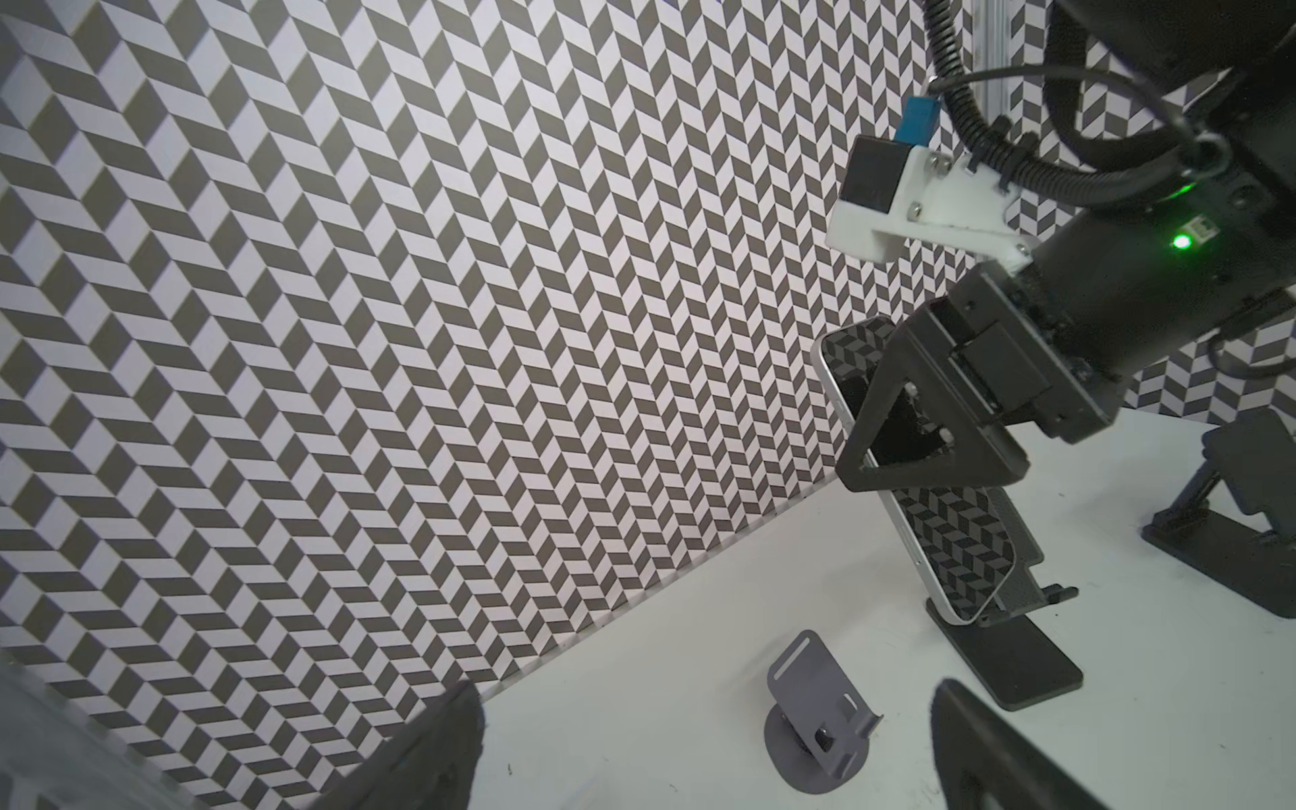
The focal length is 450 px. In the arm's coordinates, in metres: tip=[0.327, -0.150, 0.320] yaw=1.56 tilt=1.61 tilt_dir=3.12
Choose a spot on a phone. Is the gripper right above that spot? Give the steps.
Phone: at (954, 541)
Spot straight below the gripper: below the image
Gap right in the image ≈ 0.109 m
Gap up in the image ≈ 0.118 m
Image right, in the arm's axes = (cos(yaw), sin(yaw)) = (cos(1.56), sin(1.56)) = (0.011, 1.000)
Image up, in the arm's axes = (-sin(yaw), cos(yaw)) = (-1.000, 0.011)
Move = gap right * image right + gap up * image up = 0.109 * (0.011, 1.000) + 0.118 * (-1.000, 0.011) = (-0.117, 0.110) m
New position = tip + move = (0.327, -0.150) + (-0.117, 0.110) = (0.210, -0.040) m
Length of the move = sqrt((-0.117)^2 + 0.110^2) = 0.161 m
Lined up (within 0.02 m)? 0.161 >= 0.02, so no
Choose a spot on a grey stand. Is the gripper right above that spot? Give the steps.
Grey stand: at (817, 716)
Spot straight below the gripper: below the image
Gap right in the image ≈ 0.022 m
Gap up in the image ≈ 0.163 m
Image right, in the arm's axes = (cos(yaw), sin(yaw)) = (cos(1.56), sin(1.56)) = (0.011, 1.000)
Image up, in the arm's axes = (-sin(yaw), cos(yaw)) = (-1.000, 0.011)
Move = gap right * image right + gap up * image up = 0.022 * (0.011, 1.000) + 0.163 * (-1.000, 0.011) = (-0.163, 0.024) m
New position = tip + move = (0.327, -0.150) + (-0.163, 0.024) = (0.164, -0.126) m
Length of the move = sqrt((-0.163)^2 + 0.024^2) = 0.165 m
Lined up (within 0.02 m)? 0.165 >= 0.02, so no
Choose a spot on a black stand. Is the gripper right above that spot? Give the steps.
Black stand: at (1010, 667)
Spot straight below the gripper: below the image
Gap right in the image ≈ 0.183 m
Gap up in the image ≈ 0.200 m
Image right, in the arm's axes = (cos(yaw), sin(yaw)) = (cos(1.56), sin(1.56)) = (0.011, 1.000)
Image up, in the arm's axes = (-sin(yaw), cos(yaw)) = (-1.000, 0.011)
Move = gap right * image right + gap up * image up = 0.183 * (0.011, 1.000) + 0.200 * (-1.000, 0.011) = (-0.198, 0.185) m
New position = tip + move = (0.327, -0.150) + (-0.198, 0.185) = (0.129, 0.035) m
Length of the move = sqrt((-0.198)^2 + 0.185^2) = 0.271 m
Lined up (within 0.02 m)? 0.271 >= 0.02, so no
